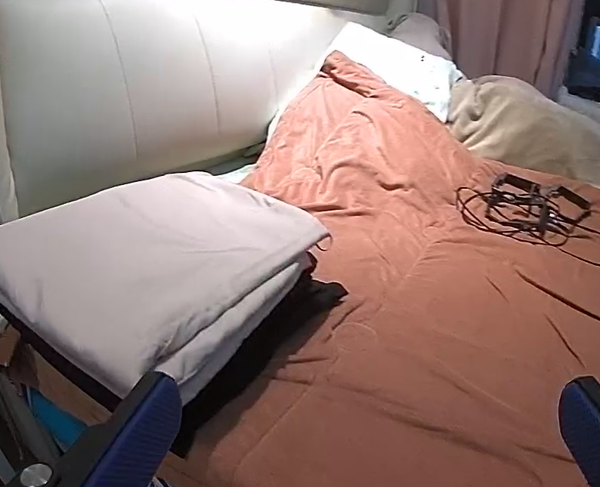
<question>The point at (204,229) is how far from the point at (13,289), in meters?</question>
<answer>0.219 m.</answer>
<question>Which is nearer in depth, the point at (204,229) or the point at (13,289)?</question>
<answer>The point at (13,289).</answer>
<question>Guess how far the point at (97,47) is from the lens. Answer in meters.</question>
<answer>0.698 m.</answer>
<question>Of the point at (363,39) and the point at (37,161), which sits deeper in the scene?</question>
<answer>The point at (363,39).</answer>
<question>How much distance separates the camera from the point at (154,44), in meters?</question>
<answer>0.792 m.</answer>
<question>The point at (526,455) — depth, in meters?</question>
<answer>0.375 m.</answer>
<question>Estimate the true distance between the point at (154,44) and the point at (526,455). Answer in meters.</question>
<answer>0.869 m.</answer>
